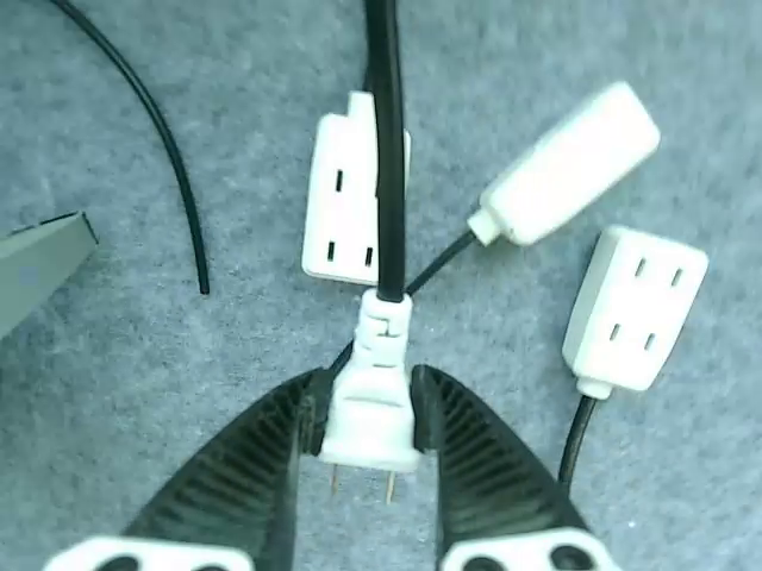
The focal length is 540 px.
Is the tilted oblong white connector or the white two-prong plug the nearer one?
white two-prong plug
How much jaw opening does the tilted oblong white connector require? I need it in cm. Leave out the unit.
2.4
